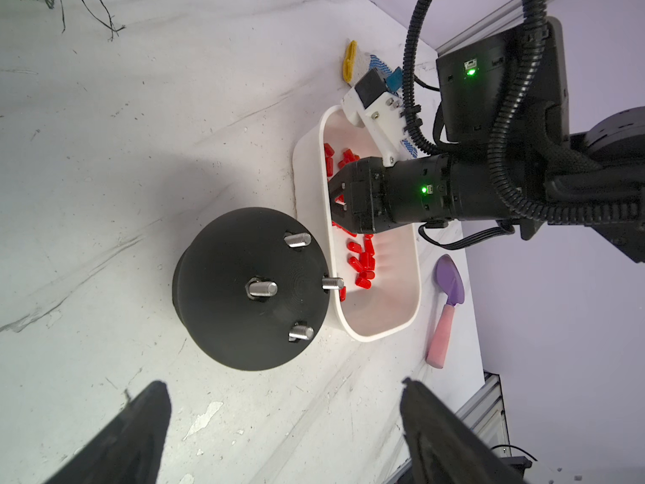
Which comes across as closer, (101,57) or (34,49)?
(34,49)

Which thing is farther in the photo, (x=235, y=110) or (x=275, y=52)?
(x=275, y=52)

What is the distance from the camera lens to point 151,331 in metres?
0.223

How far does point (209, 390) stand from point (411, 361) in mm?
336

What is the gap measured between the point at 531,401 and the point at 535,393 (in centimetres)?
1.9

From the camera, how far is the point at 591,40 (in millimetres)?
570

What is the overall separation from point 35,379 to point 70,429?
0.041 meters

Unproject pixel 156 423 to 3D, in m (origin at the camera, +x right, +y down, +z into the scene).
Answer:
(-0.050, 0.051, 0.082)

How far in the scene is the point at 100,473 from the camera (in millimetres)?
58

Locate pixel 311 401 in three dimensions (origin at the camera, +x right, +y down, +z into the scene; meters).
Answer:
(-0.014, 0.171, 0.332)

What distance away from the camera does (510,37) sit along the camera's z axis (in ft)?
0.621

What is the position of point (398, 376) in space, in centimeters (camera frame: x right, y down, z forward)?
(11.1, 18.9, 45.1)

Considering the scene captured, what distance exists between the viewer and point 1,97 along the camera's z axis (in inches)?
6.74

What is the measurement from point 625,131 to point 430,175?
0.107 meters

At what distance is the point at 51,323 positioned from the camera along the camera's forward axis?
0.180 metres

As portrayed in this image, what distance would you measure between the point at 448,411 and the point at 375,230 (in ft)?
0.627

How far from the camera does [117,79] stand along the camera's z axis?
222mm

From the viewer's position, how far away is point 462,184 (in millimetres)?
237

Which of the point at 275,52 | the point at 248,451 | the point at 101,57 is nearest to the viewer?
the point at 101,57

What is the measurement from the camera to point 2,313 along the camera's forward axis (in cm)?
16.3

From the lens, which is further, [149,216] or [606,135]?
[149,216]

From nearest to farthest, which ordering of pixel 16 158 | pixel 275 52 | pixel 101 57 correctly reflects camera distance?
pixel 16 158
pixel 101 57
pixel 275 52

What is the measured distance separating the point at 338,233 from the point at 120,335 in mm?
266
